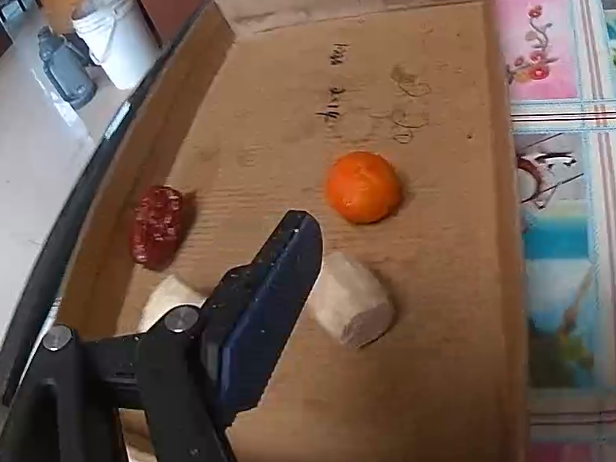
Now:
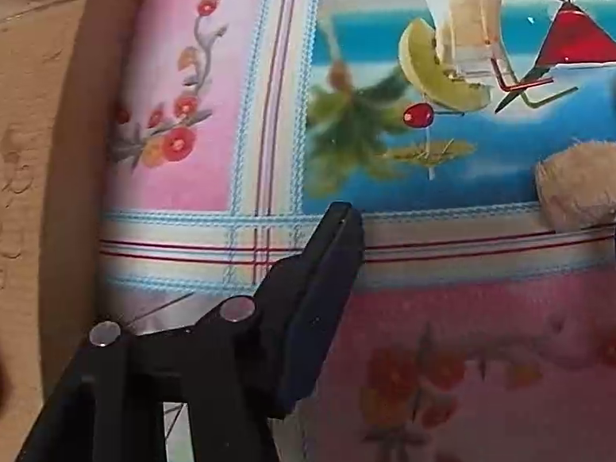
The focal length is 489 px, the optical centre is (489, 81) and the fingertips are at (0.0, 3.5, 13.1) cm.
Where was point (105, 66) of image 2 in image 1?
[492, 35]
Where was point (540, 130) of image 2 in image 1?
out of view
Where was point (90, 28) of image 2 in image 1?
[488, 8]
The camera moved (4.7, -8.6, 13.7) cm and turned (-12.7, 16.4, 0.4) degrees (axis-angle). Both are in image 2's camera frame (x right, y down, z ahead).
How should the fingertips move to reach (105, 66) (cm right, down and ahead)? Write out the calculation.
Same point in image 1: (492, 35)
Lens distortion: too large to triangulate
Depth ≈ 12.5 cm
Right of the camera ≈ -12.7 cm
Down from the camera ≈ -0.5 cm
From the fingertips = (right, down, depth) − fingertips = (-12.7, -0.5, 12.5) − (0.0, 3.5, 13.1) = (-12.7, -4.0, -0.6) cm
Between the fingers? no
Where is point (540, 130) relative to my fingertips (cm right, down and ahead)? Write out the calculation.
Same point in image 1: out of view, so can't triangulate
Depth ≈ 14.7 cm
Right of the camera = (x − centre x) × depth ÷ focal length = (540 − 489) × 14.7 ÷ 489 = 1.5 cm
Down from the camera = (y − centre y) × depth ÷ focal length = (130 − 81) × 14.7 ÷ 489 = 1.5 cm
From the fingertips = (right, down, depth) − fingertips = (1.5, 1.5, 14.7) − (0.0, 3.5, 13.1) = (1.5, -2.0, 1.6) cm
Between the fingers? no
